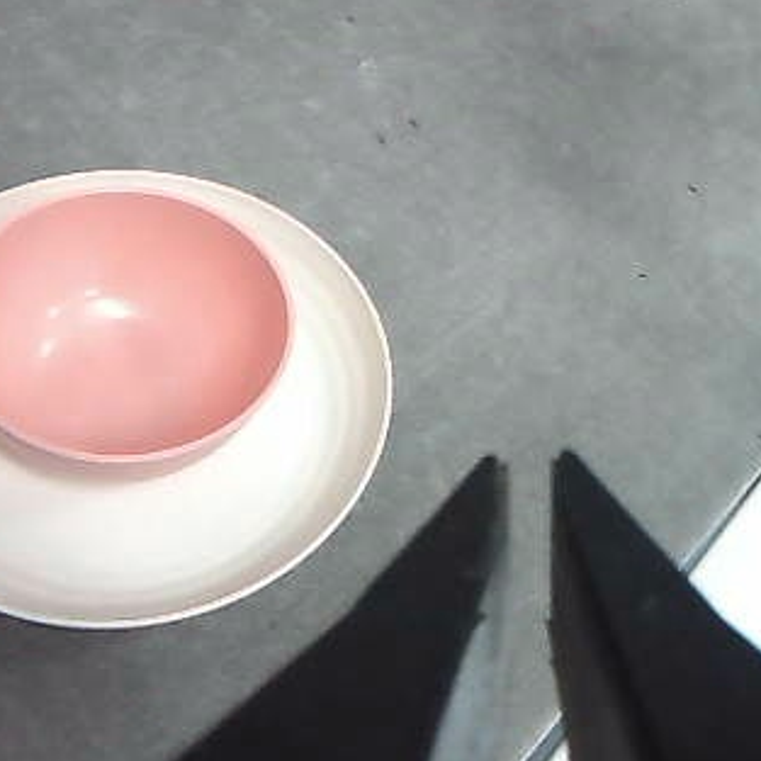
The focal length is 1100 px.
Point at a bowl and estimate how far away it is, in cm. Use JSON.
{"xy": [117, 324], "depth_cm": 46.9}
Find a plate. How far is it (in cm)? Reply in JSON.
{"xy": [103, 538], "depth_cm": 41.1}
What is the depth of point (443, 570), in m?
0.095
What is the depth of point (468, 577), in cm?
9.3
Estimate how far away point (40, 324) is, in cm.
45.2
